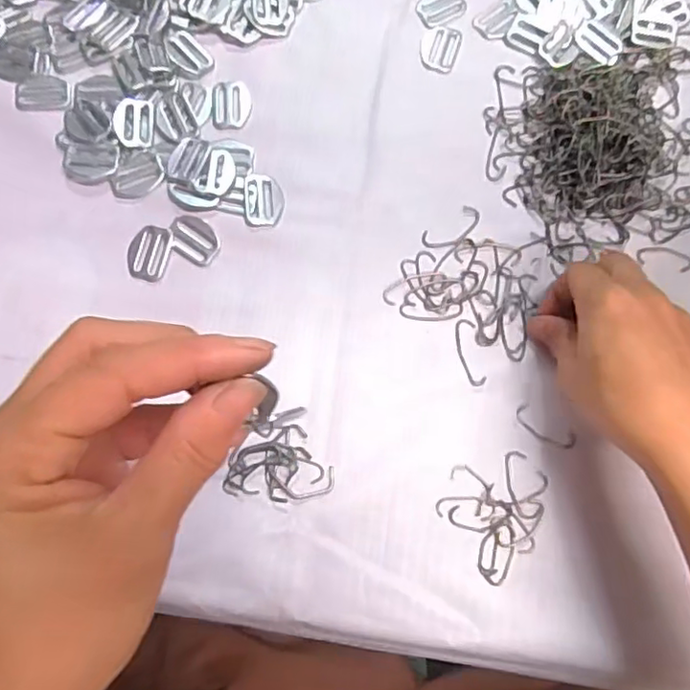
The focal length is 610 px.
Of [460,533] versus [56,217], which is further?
[56,217]

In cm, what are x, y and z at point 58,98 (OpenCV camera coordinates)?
(-18.0, -15.5, 38.3)

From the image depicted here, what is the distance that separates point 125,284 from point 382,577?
223mm

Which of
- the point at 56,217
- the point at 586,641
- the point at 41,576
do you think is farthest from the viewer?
the point at 56,217

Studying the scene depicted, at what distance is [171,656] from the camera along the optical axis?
1.310 ft

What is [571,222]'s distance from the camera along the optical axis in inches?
14.70

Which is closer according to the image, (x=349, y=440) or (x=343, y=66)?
(x=349, y=440)

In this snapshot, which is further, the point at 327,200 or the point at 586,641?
the point at 327,200

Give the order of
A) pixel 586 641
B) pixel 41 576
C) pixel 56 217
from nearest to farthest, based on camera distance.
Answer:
pixel 41 576 → pixel 586 641 → pixel 56 217

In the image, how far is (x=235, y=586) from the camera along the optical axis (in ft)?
1.062

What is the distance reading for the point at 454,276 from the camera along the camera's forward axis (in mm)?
366

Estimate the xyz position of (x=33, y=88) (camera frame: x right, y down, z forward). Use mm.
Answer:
(-196, -161, 383)

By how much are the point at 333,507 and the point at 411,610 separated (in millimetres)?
67

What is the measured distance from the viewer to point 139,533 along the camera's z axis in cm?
16.3

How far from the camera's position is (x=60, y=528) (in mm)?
159

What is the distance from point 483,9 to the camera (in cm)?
40.7

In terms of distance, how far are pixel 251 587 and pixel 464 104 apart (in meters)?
0.319

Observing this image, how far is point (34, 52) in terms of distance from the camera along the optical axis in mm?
388

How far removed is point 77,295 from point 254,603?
0.669ft

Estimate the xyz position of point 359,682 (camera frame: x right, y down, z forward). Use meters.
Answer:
(0.010, 0.225, 0.405)

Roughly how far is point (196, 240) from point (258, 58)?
0.132m

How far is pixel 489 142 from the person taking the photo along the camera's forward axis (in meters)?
0.386

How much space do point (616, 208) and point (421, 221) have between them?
4.73 inches
